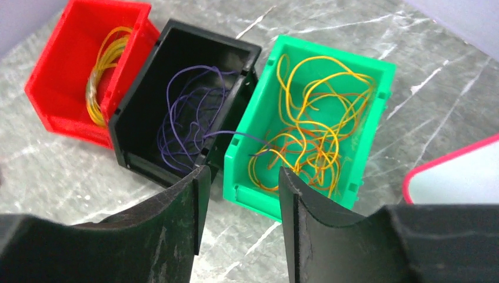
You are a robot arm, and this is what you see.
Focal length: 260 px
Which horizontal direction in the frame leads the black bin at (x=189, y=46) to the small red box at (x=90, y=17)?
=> left
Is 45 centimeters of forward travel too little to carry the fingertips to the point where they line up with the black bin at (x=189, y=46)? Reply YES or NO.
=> NO
